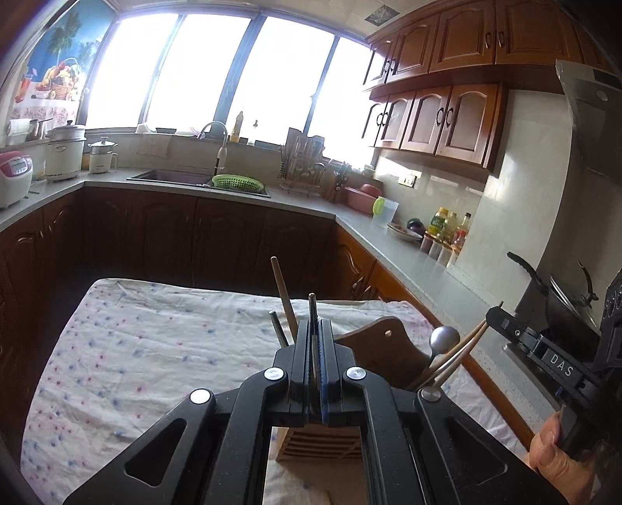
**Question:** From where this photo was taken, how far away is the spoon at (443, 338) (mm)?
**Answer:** 222

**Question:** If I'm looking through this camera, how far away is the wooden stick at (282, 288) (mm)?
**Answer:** 156

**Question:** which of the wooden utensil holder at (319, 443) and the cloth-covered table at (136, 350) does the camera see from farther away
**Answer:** cloth-covered table

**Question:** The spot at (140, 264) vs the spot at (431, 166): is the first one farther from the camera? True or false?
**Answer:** False

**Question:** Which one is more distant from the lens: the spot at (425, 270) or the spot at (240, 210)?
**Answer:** spot at (240, 210)

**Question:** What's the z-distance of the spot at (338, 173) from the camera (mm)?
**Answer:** 1496

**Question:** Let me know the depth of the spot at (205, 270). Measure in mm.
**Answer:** 1168

